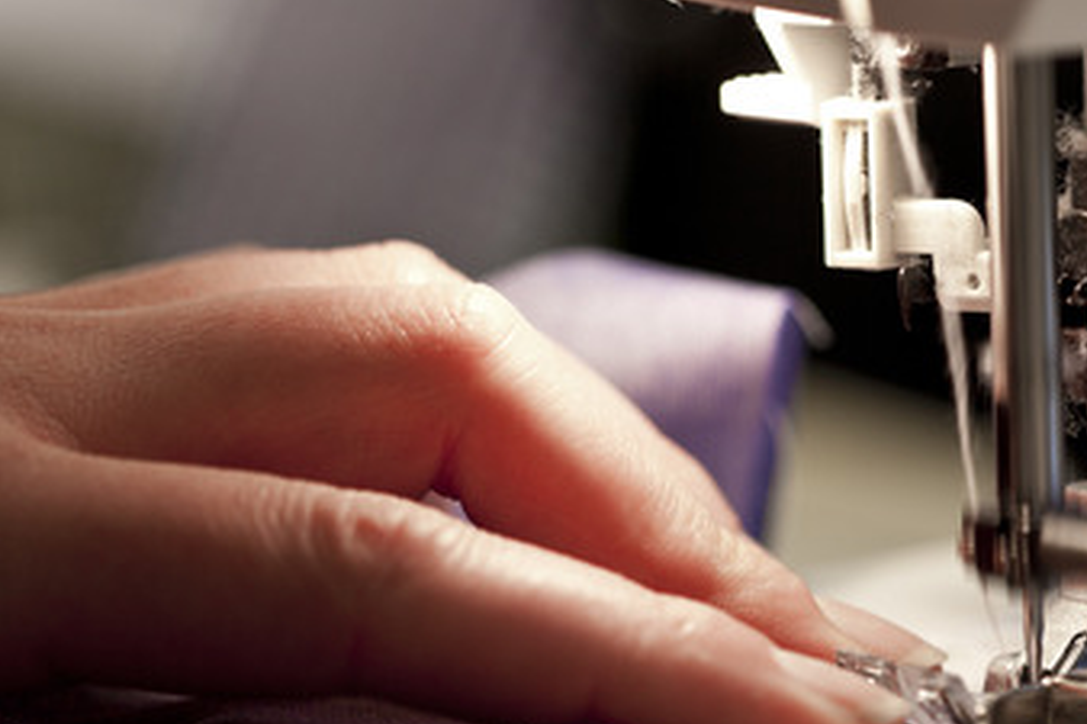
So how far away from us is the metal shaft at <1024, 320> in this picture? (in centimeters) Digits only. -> 34.3
